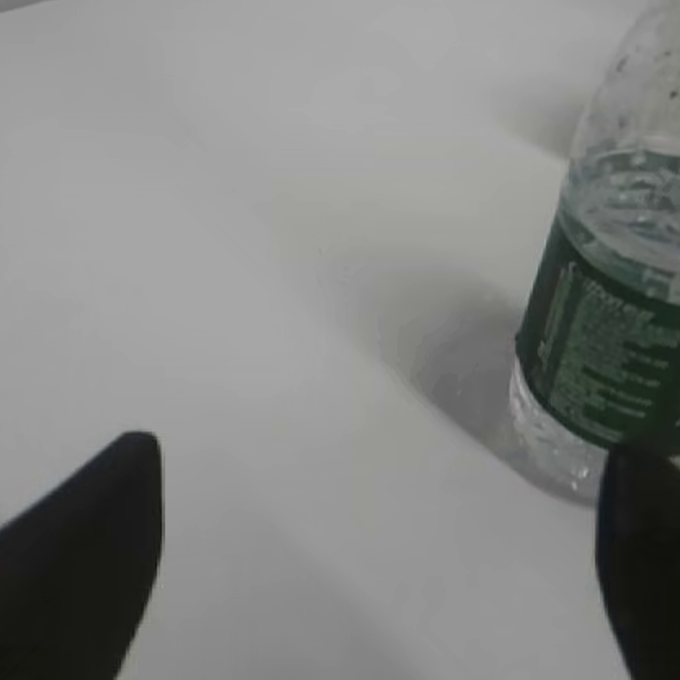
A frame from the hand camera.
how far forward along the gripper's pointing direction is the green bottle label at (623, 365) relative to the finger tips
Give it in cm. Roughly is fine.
about 7 centimeters
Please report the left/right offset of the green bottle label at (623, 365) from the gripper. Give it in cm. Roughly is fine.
right 6 centimeters
